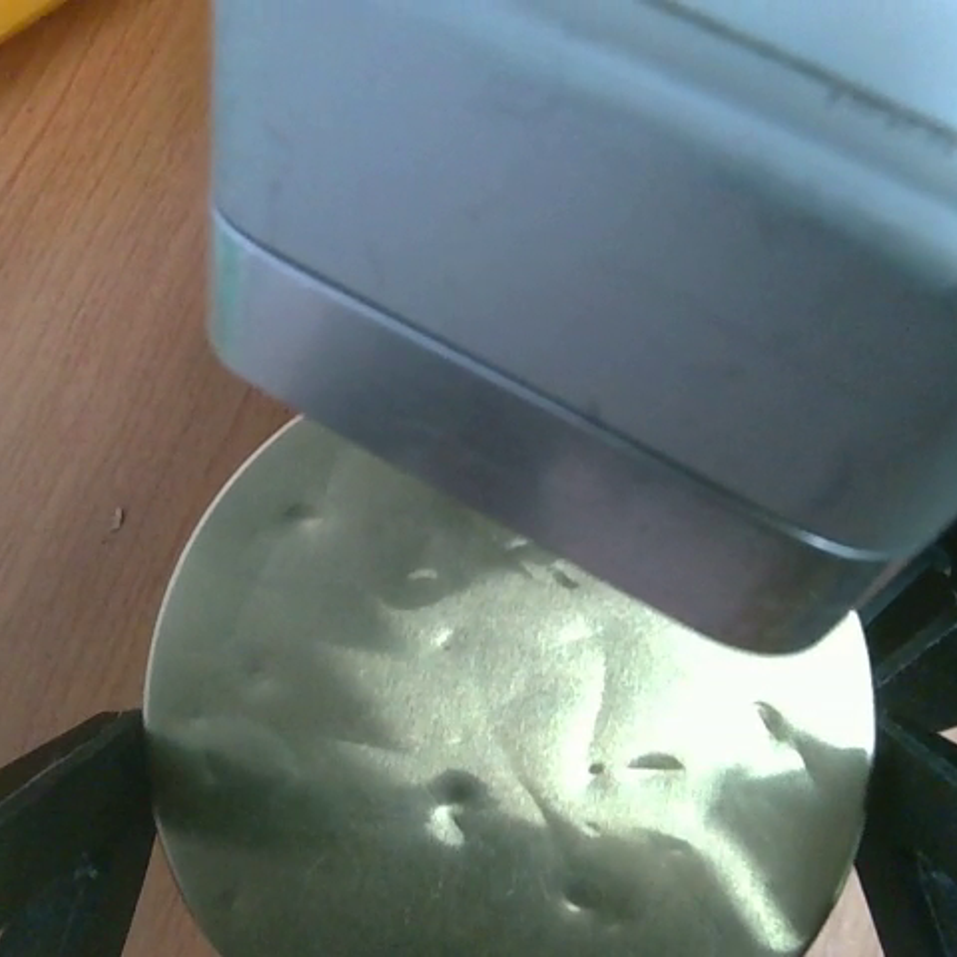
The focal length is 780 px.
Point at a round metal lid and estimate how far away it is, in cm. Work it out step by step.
Position in the image: (429, 742)
Edge pixels: (154, 649), (836, 891)
Size in the image = sqrt((836 - 154)^2 + (891 - 649)^2) = 724 px
Real size: about 7.9 cm
Depth = focal length * real size / size in the image = 780 * 7.9 / 724 = 8.5 cm
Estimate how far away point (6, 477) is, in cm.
16.4
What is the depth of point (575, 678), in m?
0.086
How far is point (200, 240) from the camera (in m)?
0.172
